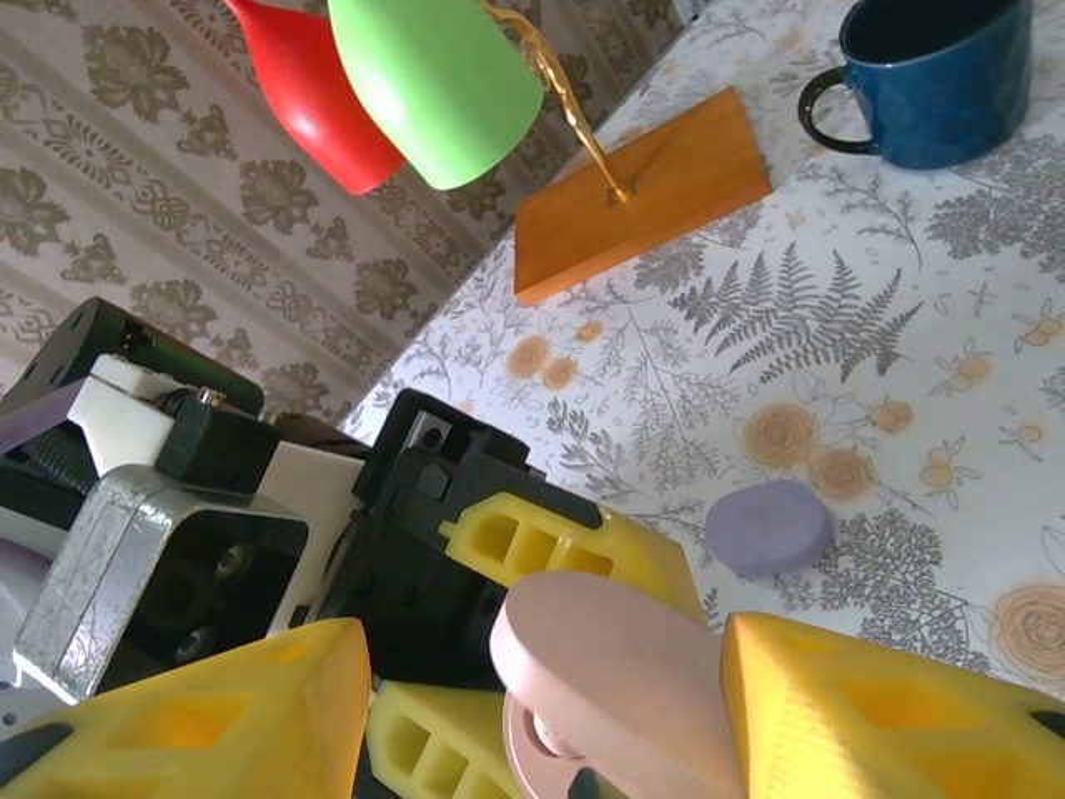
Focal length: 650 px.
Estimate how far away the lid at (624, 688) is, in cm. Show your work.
Physical size ≈ 3.6 cm
Opposite edges: (498, 623), (733, 744)
Apparent size = √((733 - 498)² + (744 - 623)²) = 264 px
Depth = focal length · physical size / apparent size = 650 · 3.6 / 264 = 8.9 cm
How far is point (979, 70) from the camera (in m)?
0.33
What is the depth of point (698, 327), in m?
0.43
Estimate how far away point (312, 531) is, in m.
0.17
